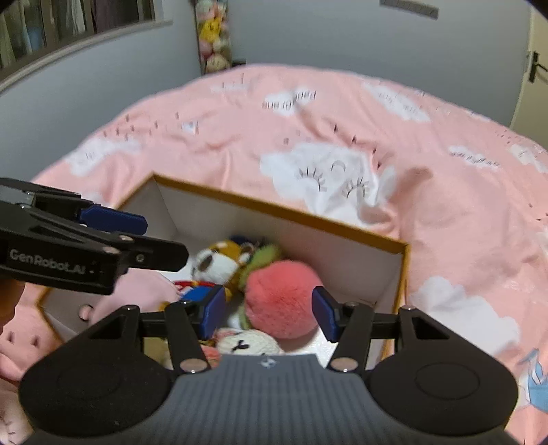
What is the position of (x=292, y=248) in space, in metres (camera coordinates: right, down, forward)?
(0.024, 0.019, 0.267)

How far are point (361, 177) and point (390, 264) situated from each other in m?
0.209

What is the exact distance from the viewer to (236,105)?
0.680 meters

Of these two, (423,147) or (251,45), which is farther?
(251,45)

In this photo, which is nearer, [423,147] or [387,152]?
[387,152]

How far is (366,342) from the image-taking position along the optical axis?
0.066 meters

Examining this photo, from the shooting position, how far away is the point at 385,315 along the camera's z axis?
8.7cm

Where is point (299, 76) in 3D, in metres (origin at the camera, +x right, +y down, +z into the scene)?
(0.099, -0.502, 0.726)

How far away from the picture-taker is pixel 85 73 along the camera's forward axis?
973mm

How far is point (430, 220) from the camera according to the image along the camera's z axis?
26.2 centimetres

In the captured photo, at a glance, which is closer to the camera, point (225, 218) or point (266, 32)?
point (225, 218)

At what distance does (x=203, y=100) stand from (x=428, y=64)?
164.5cm

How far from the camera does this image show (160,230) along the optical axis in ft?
1.100

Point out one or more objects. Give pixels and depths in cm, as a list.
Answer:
- pompom (283, 298): 23.7 cm
- partly hidden pink plush (137, 291): 26.5 cm
- box (377, 264): 22.6 cm

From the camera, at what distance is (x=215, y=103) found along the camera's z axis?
0.692 metres

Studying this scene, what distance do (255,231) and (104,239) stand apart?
0.609 ft

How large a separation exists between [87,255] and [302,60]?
2.128 metres

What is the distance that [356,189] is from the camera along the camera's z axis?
15.44 inches
